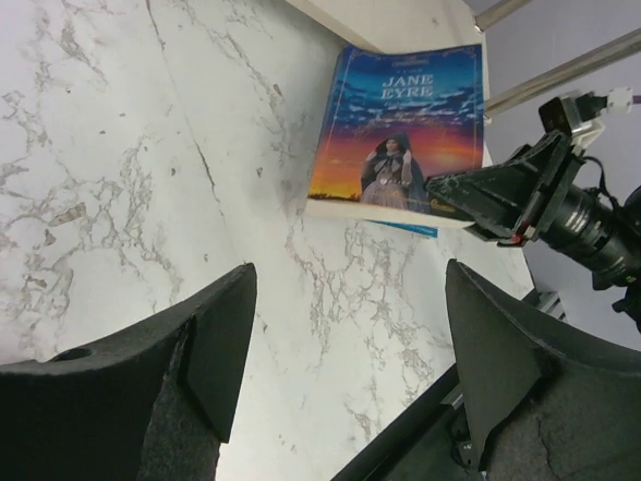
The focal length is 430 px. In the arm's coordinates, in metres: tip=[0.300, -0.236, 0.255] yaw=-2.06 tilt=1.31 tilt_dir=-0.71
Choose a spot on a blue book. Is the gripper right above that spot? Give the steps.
Blue book: at (403, 123)
Spot straight below the gripper: (146, 329)
Offset right in the picture ≈ 0.160 m
Offset up in the picture ≈ 0.186 m
Picture right, in the arm's axes = (cos(yaw), sin(yaw)) = (cos(-2.06), sin(-2.06)) = (-0.470, -0.883)
Picture up, in the arm's axes = (-sin(yaw), cos(yaw)) = (0.883, -0.470)
Move = offset right × picture right + offset up × picture up = 0.160 × (-0.470, -0.883) + 0.186 × (0.883, -0.470) = (0.089, -0.229) m
Goal = tip + move = (0.300, -0.236) + (0.089, -0.229) = (0.389, -0.465) m
Distance to move = √(0.089² + (-0.229)²) = 0.246 m
Lined up (within 0.02 m)? 0.246 ≥ 0.02, so no
